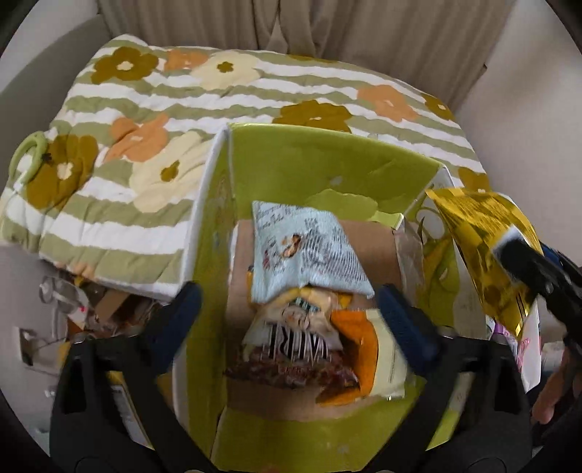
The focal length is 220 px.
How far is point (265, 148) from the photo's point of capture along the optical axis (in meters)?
0.222

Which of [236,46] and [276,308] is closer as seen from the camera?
[276,308]

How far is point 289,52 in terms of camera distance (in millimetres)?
939

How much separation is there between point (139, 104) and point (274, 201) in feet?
2.570

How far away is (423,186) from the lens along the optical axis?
0.270 meters

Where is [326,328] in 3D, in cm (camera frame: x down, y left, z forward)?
(10.5, -3.6, 20.7)

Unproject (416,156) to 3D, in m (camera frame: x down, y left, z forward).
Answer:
(-0.083, -0.155, 0.236)

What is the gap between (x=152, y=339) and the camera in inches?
2.37

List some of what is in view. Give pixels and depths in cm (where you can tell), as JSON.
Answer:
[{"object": "flowered quilt", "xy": [127, 182], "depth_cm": 51.8}, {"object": "cream-and-orange packet", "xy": [349, 346], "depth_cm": 20.8}, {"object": "box", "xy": [327, 160], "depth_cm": 24.6}, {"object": "pale blue packet", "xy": [302, 251]}]

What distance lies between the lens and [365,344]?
0.199 metres

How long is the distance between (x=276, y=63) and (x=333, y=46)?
15.04 inches

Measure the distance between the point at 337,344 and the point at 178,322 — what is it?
176mm

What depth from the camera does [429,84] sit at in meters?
1.052

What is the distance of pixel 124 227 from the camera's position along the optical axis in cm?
46.2

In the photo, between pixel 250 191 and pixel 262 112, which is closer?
pixel 250 191

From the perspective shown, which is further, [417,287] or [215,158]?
[417,287]

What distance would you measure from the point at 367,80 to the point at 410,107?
0.859 feet

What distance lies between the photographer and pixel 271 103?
0.759 metres
